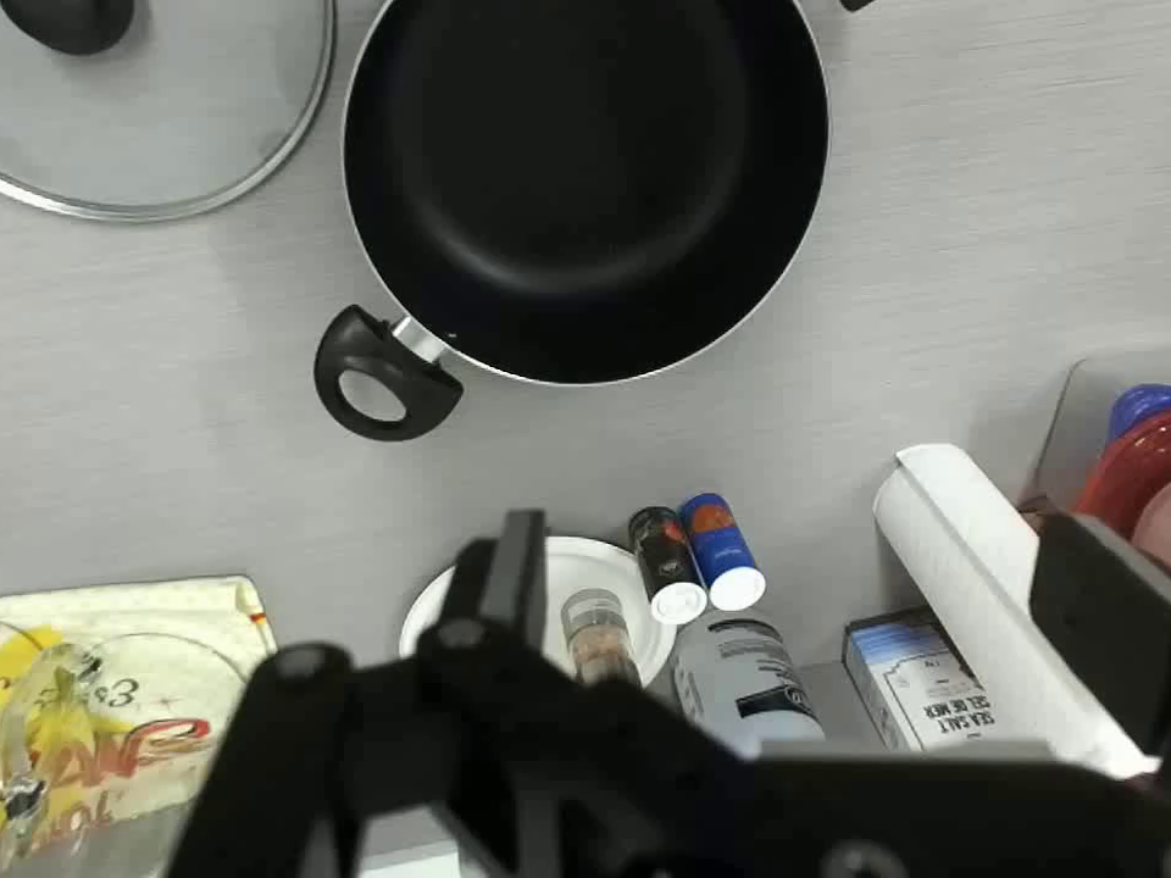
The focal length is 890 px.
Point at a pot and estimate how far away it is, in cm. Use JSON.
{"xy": [587, 183], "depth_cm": 53.0}
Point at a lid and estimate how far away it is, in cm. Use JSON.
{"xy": [179, 133], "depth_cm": 49.4}
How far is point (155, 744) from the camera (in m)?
0.691
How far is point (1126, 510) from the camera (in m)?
0.629
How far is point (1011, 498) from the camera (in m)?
0.736
